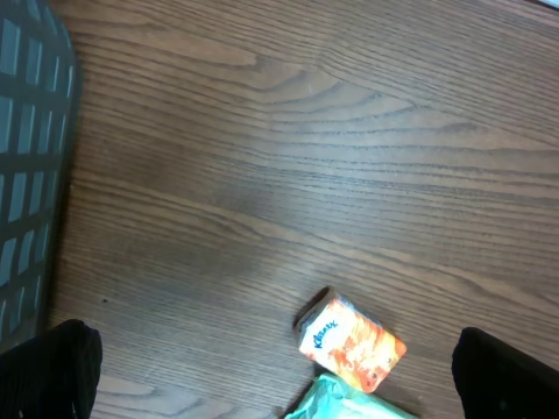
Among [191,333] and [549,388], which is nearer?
[549,388]

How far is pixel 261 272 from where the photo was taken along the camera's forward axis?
0.31 metres

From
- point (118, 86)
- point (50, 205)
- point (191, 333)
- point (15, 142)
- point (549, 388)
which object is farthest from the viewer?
point (191, 333)

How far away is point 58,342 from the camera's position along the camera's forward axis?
81mm

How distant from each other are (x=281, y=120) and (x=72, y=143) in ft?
0.52

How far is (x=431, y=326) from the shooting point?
327 millimetres

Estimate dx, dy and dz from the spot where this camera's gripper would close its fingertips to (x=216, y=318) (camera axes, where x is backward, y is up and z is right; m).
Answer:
(-0.217, -0.056, -0.050)

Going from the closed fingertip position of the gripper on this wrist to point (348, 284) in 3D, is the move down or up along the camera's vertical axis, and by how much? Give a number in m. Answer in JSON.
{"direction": "down", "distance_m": 0.029}

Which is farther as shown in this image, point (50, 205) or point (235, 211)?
point (235, 211)

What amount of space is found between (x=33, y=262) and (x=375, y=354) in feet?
0.84

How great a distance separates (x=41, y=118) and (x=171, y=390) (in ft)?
0.77

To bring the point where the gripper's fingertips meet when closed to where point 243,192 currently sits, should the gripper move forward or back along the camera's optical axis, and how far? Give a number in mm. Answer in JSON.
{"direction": "forward", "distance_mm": 208}

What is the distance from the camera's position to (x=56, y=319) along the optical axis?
0.991ft

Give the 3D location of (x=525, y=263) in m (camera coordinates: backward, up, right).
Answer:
(-0.328, -0.047, 0.213)

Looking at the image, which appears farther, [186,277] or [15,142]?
[186,277]

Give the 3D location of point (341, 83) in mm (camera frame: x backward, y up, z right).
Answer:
(-300, 100, 49)

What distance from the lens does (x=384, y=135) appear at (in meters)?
0.31

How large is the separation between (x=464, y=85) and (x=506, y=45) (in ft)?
0.15

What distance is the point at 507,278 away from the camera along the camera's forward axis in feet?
1.07

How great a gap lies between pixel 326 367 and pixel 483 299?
151 millimetres

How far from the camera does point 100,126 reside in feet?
0.95

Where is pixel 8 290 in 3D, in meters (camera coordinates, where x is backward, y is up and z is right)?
(-0.214, -0.047, -0.157)

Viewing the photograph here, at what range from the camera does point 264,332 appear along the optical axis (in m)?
0.32

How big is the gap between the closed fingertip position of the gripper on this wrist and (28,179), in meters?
0.19

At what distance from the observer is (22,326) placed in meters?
0.25

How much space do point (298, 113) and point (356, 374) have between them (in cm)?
21.1

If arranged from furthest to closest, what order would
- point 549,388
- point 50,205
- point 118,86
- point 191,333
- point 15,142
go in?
1. point 191,333
2. point 118,86
3. point 50,205
4. point 15,142
5. point 549,388
